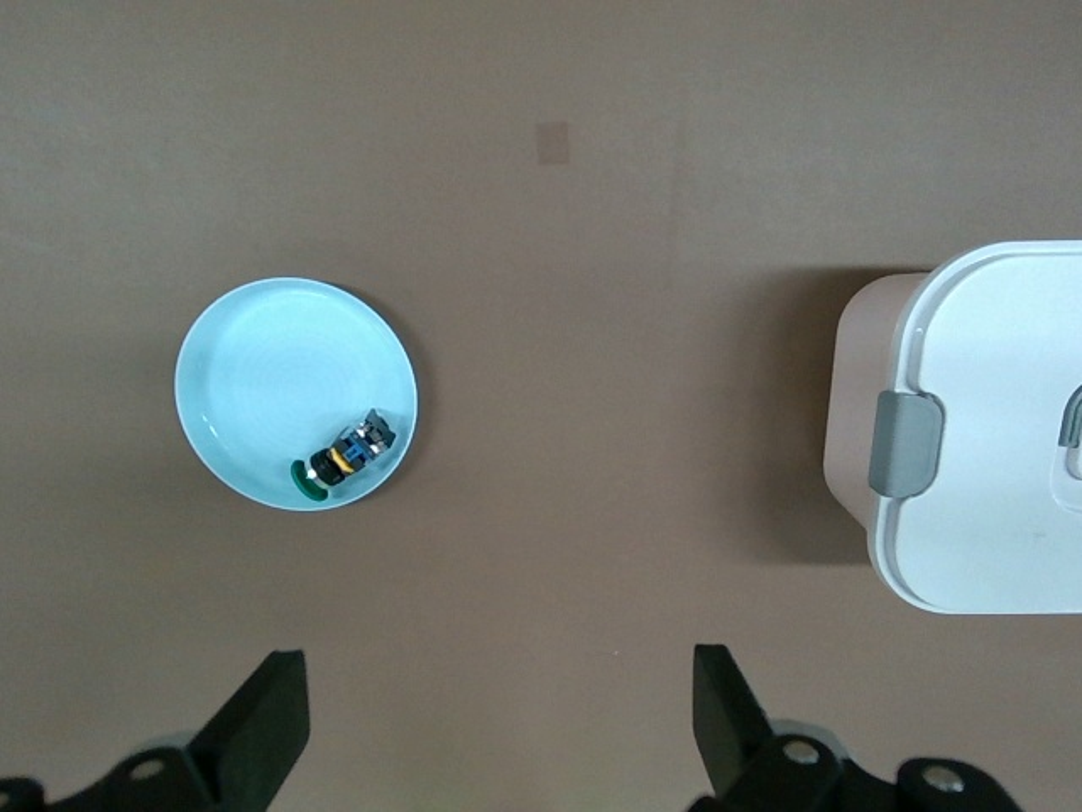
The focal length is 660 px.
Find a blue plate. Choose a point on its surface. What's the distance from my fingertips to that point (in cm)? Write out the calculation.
Where the fingertips would meet: pixel (505, 661), depth ≈ 16.4 cm
Blue plate: pixel (288, 362), depth ≈ 51.7 cm
Ahead = object depth - fingertip depth = 51.7 - 16.4 = 35.3 cm
Right of the fingertips ≈ -19.4 cm
Down from the fingertips ≈ -10.2 cm
Distance = √(ahead² + right² + down²) = √(35.3² + (-19.4)² + (-10.2)²) = 41.6 cm
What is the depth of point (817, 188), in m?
0.50
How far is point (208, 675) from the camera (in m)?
0.59
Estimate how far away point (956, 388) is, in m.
0.38
